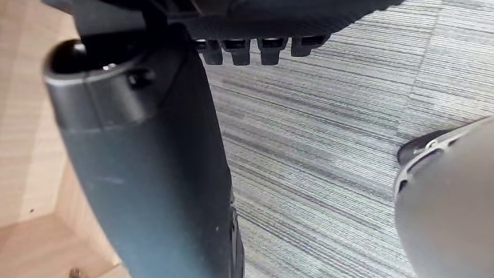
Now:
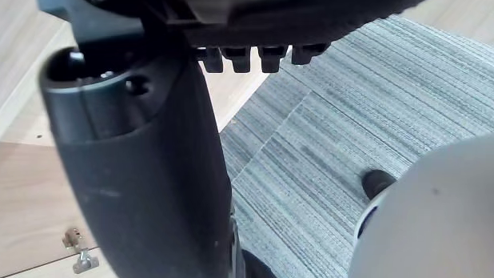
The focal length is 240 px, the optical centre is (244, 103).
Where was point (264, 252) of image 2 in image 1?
hidden
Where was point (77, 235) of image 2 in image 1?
[78, 273]
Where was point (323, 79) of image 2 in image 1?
[215, 72]
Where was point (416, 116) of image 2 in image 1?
[286, 71]
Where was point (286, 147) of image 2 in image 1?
hidden
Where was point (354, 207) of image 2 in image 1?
[269, 162]
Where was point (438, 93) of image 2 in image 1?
hidden
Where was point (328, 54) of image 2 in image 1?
hidden
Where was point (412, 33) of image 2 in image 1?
hidden
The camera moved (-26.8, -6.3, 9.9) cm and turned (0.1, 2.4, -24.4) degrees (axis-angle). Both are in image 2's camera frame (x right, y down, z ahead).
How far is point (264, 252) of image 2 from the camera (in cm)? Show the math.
Same point in image 1: hidden, so can't triangulate
Estimated depth ≈ 55.9 cm
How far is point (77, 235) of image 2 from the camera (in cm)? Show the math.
Same point in image 1: (78, 273)
Lens distortion: small
Without the rotation = (78, 273) rotated by (-0.1, -2.4, 24.4) degrees = (4, 191)
Shift in x = 4 − 77 = -73 px
Pixels from centre = 4 − 244 = -240 px
Depth = (focal length × move right − pixels from centre × move ahead) ÷ shift = (240 × (-26.8) − (-240) × 9.9) ÷ (-73) = (-6432 − (-2376)) ÷ (-73) = -4056 ÷ (-73) = 55.6 cm
